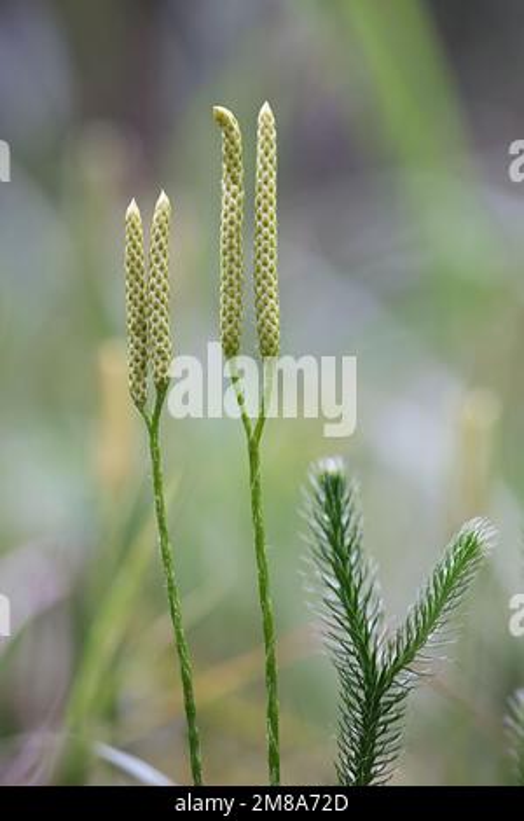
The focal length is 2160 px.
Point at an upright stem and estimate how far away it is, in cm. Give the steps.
Position in the image: (264, 577)
Edges: (264, 367), (278, 783)
Span in pixels = sqrt((278 - 264)^2 + (783 - 367)^2) = 416 px
True span: about 7.4 cm
Depth = focal length * true span / span in pixels = 2160 * 7.4 / 416 = 38.4 cm
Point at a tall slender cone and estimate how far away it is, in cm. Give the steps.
Position in the image: (266, 236)
Edges: (264, 103), (268, 355)
Span in pixels = sqrt((268 - 264)^2 + (355 - 103)^2) = 252 px
True span: about 4.5 cm
Depth = focal length * true span / span in pixels = 2160 * 4.5 / 252 = 38.6 cm
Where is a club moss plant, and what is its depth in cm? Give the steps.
Position in the image: (266, 350)
Edges: (224, 109), (271, 779)
Span in pixels = sqrt((271 - 224)^2 + (779 - 109)^2) = 672 px
True span: about 12.0 cm
Depth = focal length * true span / span in pixels = 2160 * 12.0 / 672 = 38.6 cm
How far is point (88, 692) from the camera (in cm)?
54.1
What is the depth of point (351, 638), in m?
0.412
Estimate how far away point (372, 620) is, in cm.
41.5
